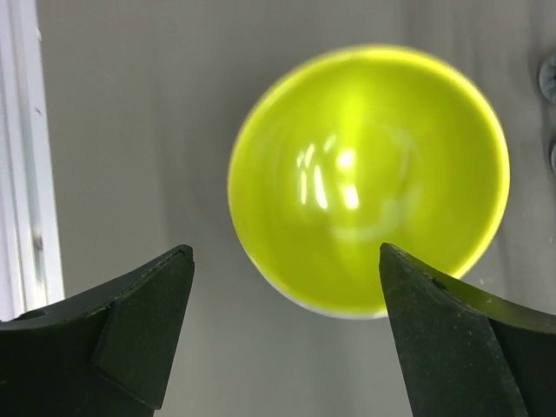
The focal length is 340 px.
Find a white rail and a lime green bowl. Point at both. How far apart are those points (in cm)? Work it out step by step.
White rail: at (22, 156), depth: about 25.3 cm
Lime green bowl: at (369, 178), depth: about 17.7 cm
Difference in the image plane: about 24.3 cm
Depth difference = 25.3 - 17.7 = 7.6 cm
Distance = sqrt(difference in the image plane^2 + depth difference^2) = sqrt(24.3^2 + 7.6^2) = 25.5 cm
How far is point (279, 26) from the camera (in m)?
0.21
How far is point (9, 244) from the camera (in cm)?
26.7
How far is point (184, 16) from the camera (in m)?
0.22
